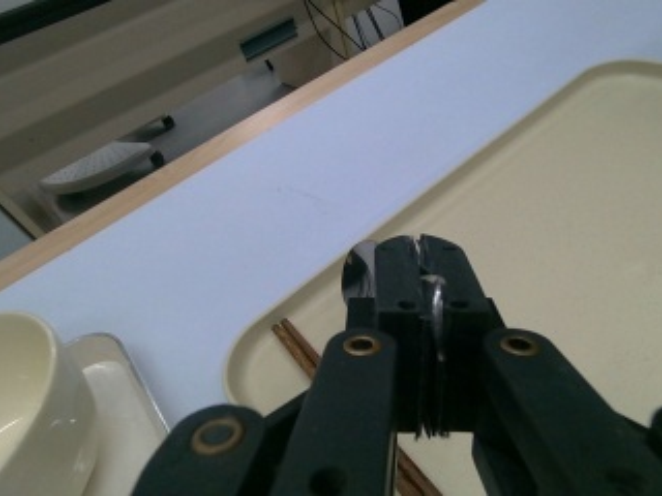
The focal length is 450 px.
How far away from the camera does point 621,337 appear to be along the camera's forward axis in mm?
190

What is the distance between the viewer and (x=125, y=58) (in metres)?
1.26

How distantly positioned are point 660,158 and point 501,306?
0.15 m

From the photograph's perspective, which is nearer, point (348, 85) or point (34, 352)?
point (34, 352)

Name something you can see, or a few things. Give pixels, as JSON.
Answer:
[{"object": "metal spoon", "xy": [360, 271]}]

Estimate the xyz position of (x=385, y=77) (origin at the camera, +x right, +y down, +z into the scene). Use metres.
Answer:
(0.056, -0.174, 0.454)

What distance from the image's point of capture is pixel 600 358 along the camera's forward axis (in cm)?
18.7

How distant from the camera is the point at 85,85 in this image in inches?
48.87

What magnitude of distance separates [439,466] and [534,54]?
0.39 m

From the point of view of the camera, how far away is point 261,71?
2278 millimetres

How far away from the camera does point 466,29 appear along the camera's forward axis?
490 mm

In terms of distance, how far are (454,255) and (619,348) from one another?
0.14 m

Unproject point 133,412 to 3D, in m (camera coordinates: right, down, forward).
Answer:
(-0.101, 0.085, 0.240)

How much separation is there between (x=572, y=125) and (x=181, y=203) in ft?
1.02

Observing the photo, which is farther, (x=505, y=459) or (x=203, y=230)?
(x=203, y=230)

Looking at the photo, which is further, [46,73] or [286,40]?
[286,40]

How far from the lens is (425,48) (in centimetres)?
48.3

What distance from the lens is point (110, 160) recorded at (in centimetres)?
173.4
